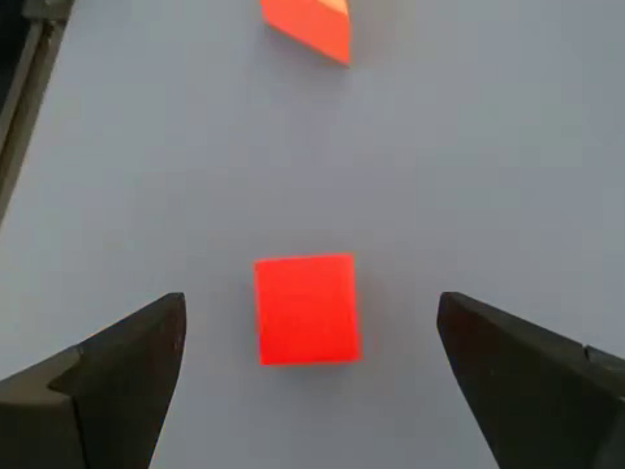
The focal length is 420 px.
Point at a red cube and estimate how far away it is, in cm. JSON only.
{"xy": [305, 308], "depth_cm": 12.6}
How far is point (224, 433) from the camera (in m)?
0.149
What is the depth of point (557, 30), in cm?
16.5
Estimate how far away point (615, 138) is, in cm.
15.4
